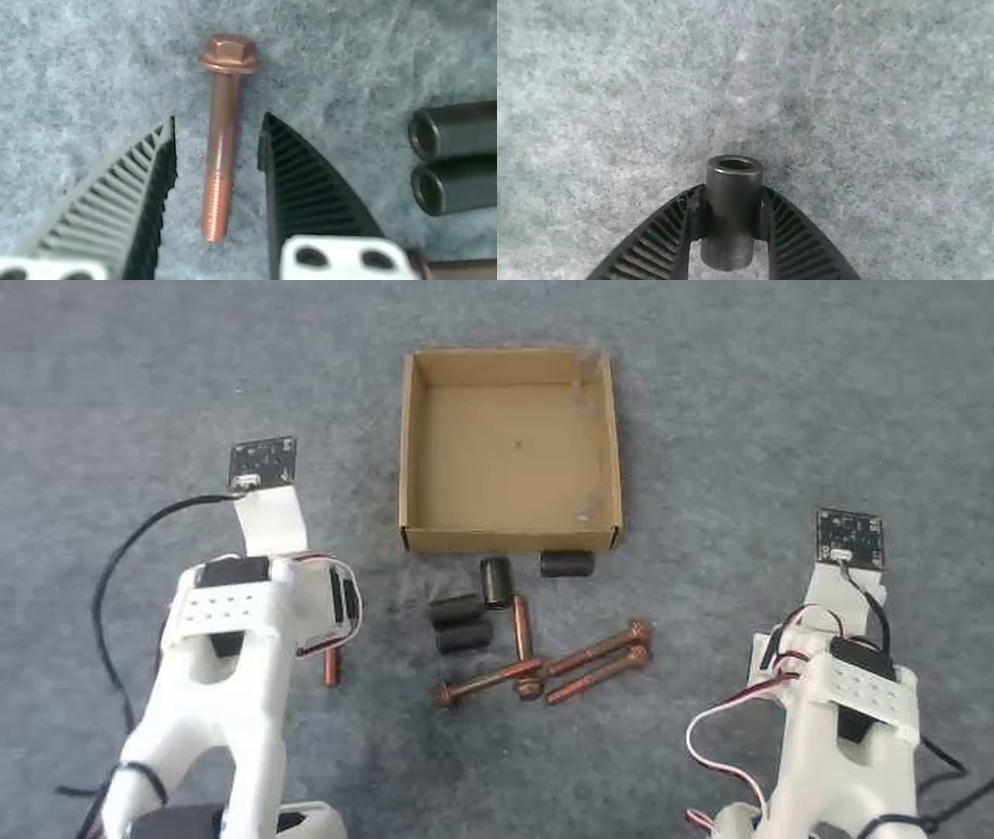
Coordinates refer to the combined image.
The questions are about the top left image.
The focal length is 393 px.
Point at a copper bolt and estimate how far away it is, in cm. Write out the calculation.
Position in the image: (221, 136)
Edge pixels: (229, 35), (231, 205)
Size in the image = √((231 - 229)² + (205 - 35)²) = 170 px
Actual size ≈ 6.0 cm
Distance from the camera = focal length · actual size / size in the image = 393 · 6.0 / 170 = 13.9 cm
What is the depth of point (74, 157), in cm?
13.6
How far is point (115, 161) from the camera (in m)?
0.107
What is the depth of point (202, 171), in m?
0.139
